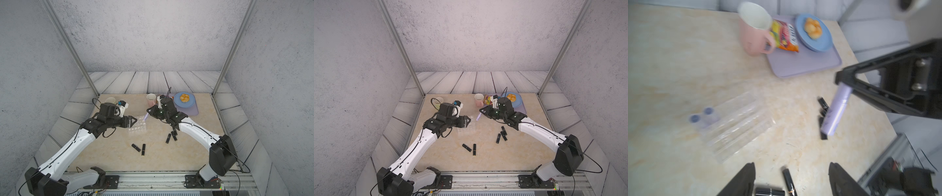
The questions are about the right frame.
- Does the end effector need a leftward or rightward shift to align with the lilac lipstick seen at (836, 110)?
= right
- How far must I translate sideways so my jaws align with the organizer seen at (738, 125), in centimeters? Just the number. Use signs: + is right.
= -13.2
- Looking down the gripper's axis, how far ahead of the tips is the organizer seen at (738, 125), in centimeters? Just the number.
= 17.1
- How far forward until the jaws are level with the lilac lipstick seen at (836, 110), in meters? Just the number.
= 0.035
